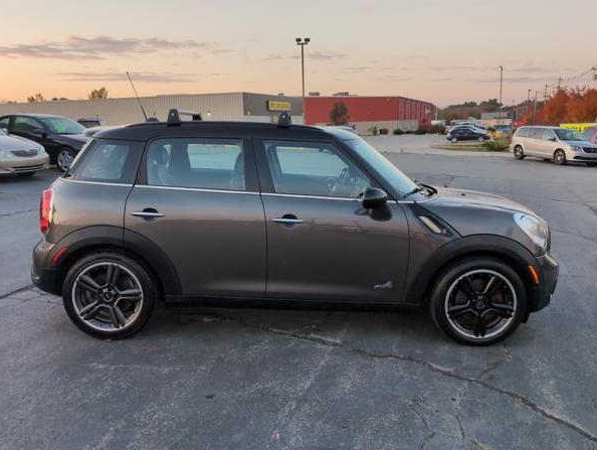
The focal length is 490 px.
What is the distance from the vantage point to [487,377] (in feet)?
10.9

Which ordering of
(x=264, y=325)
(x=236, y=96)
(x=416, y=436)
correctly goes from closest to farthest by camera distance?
(x=416, y=436)
(x=264, y=325)
(x=236, y=96)

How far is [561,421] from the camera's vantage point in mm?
2852

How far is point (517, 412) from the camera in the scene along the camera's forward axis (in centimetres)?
294

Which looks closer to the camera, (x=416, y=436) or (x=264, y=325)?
(x=416, y=436)

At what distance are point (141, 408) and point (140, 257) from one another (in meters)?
1.22

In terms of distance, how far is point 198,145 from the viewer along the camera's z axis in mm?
3835

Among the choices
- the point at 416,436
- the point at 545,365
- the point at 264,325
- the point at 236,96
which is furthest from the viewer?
the point at 236,96

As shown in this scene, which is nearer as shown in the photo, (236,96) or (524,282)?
(524,282)

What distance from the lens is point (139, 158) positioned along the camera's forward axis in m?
3.80

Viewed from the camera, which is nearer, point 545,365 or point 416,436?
point 416,436

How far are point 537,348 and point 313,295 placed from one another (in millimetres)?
1759

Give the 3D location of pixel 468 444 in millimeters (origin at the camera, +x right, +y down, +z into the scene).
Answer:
(916, 1177, 2643)

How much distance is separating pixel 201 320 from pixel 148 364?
2.64 feet

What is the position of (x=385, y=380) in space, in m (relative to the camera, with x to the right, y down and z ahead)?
(0.58, 1.04, 3.28)

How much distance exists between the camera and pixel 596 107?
67654mm

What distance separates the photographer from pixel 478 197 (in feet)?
13.5

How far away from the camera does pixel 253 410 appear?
2938 mm

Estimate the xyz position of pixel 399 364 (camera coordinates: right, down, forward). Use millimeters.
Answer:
(716, 990, 3474)

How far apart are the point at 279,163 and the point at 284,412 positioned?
6.01 ft

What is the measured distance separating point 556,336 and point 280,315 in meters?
2.27

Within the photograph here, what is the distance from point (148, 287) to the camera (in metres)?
3.76

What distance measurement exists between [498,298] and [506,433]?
1196mm
